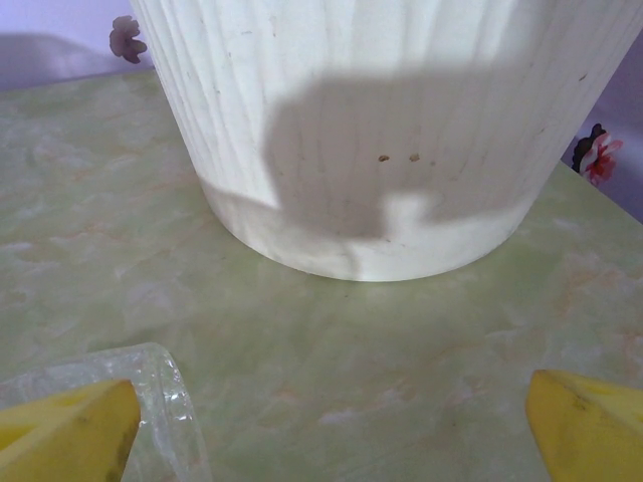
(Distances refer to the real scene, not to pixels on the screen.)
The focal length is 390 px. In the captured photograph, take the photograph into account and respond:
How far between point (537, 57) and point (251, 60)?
0.283 ft

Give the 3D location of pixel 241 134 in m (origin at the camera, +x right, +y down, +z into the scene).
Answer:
(-0.031, -0.040, 0.146)

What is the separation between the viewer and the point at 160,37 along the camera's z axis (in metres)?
0.137

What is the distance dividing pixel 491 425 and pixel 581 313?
78 mm

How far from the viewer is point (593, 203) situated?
243mm

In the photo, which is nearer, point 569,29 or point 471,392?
point 569,29

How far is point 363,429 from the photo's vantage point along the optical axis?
154 mm

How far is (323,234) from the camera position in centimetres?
17.7

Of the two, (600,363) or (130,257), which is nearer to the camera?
(600,363)

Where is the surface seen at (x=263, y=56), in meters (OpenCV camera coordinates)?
(-0.018, -0.056, 0.118)

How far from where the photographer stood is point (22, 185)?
0.257 meters

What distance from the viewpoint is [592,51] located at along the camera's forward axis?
12.3 centimetres

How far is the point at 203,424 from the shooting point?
0.155 m

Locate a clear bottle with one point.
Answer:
[166, 402]

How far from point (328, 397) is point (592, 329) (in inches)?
5.08

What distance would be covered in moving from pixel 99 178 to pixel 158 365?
0.154 meters

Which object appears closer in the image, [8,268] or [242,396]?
[242,396]

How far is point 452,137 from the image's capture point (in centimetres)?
13.4
